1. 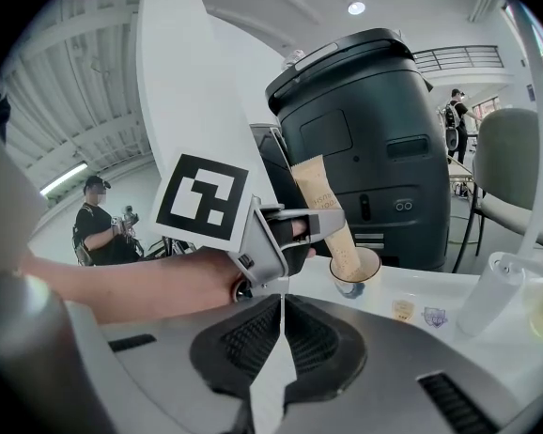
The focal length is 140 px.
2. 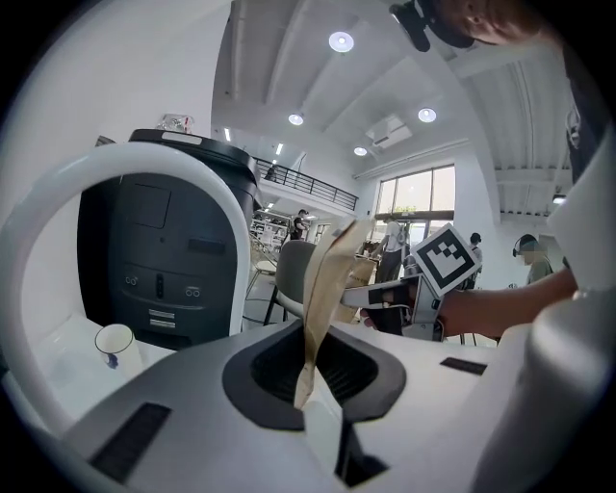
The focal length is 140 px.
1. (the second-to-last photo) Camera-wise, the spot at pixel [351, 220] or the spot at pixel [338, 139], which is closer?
spot at pixel [338, 139]
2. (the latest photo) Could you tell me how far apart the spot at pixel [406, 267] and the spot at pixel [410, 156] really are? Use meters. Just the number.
5.72
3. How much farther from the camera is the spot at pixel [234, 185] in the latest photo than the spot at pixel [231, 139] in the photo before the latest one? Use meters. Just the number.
0.11
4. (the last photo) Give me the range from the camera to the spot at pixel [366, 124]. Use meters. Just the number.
3.85
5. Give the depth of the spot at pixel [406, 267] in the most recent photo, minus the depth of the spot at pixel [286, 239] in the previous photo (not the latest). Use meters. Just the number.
0.07
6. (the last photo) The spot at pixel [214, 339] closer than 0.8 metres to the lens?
Yes
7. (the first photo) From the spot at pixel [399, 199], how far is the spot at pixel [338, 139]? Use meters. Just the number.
0.25
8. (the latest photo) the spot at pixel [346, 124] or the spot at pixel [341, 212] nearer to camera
spot at pixel [346, 124]
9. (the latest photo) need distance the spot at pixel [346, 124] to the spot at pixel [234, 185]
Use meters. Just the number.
5.72
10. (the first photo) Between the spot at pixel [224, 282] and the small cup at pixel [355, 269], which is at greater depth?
small cup at pixel [355, 269]
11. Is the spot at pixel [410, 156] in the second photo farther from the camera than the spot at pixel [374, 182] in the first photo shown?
Yes
